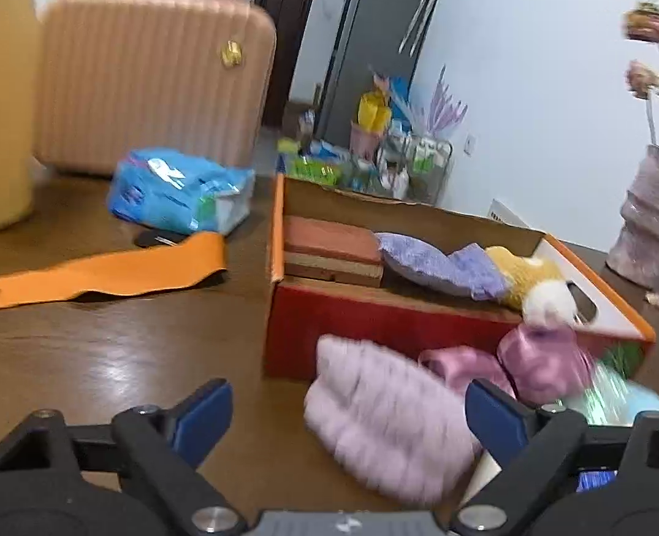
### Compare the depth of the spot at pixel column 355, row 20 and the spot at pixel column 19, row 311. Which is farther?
the spot at pixel column 355, row 20

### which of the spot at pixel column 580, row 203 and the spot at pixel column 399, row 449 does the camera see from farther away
the spot at pixel column 580, row 203

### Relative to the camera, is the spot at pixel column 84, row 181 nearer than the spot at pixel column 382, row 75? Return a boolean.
true

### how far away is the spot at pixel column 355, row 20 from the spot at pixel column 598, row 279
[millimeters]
roughly 2842mm

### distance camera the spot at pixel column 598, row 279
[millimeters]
roughly 411mm

